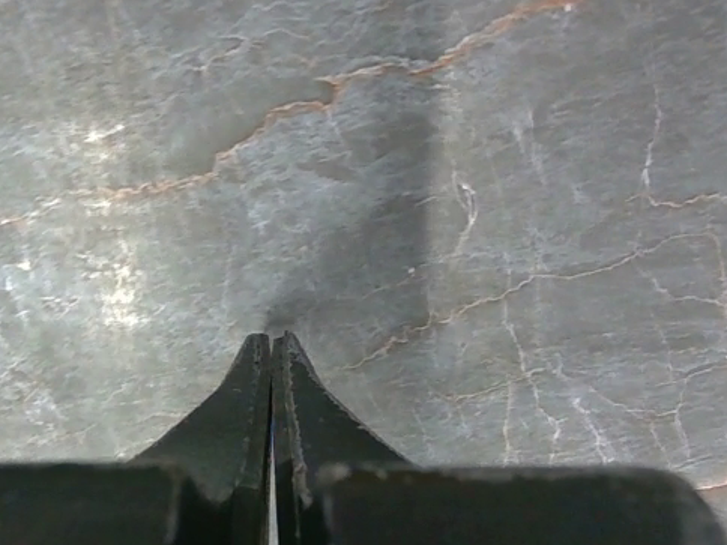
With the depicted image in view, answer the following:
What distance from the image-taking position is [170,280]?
14.9 cm

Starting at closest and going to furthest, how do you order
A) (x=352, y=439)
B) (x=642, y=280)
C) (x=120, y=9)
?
(x=352, y=439) < (x=120, y=9) < (x=642, y=280)

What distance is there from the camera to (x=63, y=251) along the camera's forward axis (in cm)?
14.6

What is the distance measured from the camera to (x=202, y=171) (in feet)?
0.461

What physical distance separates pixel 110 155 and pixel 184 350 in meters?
0.050

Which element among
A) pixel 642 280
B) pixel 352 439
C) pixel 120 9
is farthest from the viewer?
pixel 642 280

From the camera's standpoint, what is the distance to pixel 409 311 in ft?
0.508

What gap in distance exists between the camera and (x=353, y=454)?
0.266 ft

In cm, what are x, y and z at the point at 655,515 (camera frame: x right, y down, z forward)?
(1.5, 1.2, 3.5)

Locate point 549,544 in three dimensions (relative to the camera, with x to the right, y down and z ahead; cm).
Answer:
(0.9, 1.3, 3.3)

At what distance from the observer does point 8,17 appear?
0.414ft

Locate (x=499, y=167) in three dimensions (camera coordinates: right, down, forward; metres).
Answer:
(0.028, -0.022, 0.143)

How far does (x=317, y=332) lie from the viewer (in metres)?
0.156

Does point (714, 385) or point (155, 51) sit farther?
point (714, 385)

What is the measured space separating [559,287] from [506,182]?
28mm

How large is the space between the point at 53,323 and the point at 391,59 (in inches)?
3.99

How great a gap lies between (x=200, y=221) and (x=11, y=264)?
0.048 metres

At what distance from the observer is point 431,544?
32 mm

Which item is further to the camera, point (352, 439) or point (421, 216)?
point (421, 216)

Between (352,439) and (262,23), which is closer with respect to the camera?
(352,439)

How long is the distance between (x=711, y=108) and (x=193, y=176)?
0.355 feet

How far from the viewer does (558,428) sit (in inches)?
6.63

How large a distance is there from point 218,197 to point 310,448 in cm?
7.7
